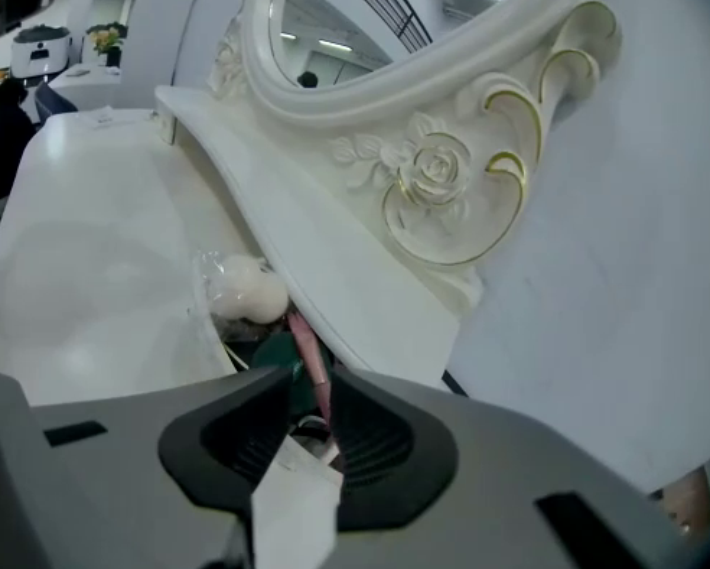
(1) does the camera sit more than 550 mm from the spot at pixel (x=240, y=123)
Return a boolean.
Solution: false
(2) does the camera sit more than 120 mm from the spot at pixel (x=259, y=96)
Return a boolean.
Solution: true
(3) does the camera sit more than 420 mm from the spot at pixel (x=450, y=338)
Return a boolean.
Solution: false
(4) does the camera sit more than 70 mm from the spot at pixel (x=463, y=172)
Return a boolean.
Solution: true
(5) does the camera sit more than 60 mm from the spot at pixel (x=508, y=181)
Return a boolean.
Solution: true
